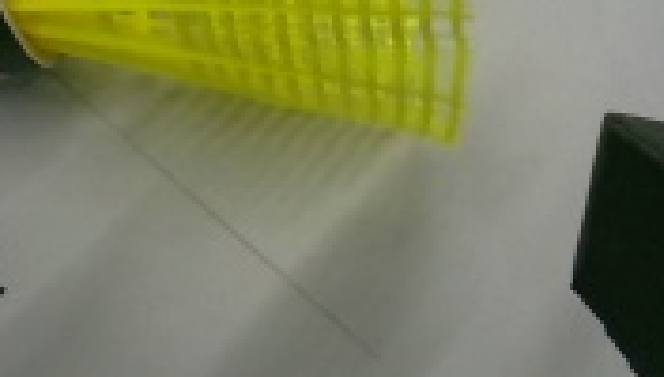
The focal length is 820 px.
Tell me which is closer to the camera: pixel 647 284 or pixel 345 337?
pixel 647 284

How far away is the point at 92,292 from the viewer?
0.117m

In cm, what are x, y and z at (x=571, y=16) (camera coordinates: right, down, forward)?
(4.2, -3.1, 15.3)

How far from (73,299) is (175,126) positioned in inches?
1.24

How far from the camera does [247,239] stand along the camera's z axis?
125mm

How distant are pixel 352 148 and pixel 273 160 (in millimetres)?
13

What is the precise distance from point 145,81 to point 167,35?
2.5 cm

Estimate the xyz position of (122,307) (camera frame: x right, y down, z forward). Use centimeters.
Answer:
(-3.1, 1.7, 11.7)

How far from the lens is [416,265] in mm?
130

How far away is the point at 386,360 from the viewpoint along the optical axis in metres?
0.124

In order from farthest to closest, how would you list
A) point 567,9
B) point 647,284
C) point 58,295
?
point 567,9 > point 58,295 > point 647,284

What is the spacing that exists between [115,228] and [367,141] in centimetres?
4.3

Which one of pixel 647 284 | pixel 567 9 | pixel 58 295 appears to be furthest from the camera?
pixel 567 9

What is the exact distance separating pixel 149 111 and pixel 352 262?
40 mm

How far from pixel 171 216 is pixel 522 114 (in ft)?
0.205

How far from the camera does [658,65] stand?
153 millimetres

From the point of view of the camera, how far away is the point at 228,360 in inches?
4.66

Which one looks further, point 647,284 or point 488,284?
point 488,284

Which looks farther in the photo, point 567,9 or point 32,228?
point 567,9

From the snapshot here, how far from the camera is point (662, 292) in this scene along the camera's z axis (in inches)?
3.39

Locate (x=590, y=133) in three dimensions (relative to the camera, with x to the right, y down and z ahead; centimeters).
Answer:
(4.4, -0.9, 14.5)

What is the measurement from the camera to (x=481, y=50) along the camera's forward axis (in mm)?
146

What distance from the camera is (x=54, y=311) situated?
0.115 meters
